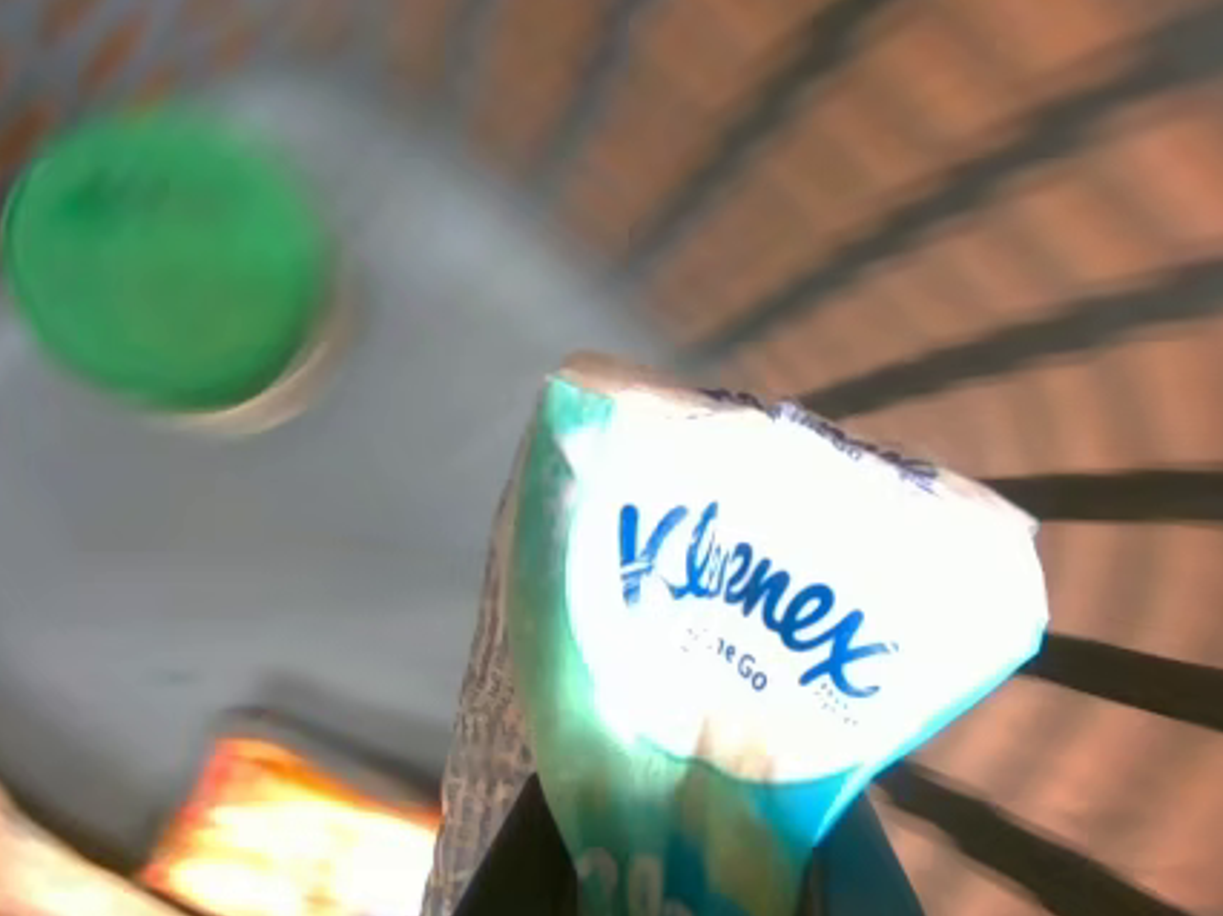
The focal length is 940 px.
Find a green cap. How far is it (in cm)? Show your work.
Location: (165, 242)
Endpoints: (86, 380), (244, 144)
Size in the image = √((244 − 86)² + (380 − 144)²) = 284 px
Physical size ≈ 6.8 cm
Distance = focal length × physical size / size in the image = 940 × 6.8 / 284 = 22.5 cm
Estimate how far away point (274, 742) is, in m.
0.297
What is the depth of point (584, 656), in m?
0.068
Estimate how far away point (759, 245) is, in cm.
22.1
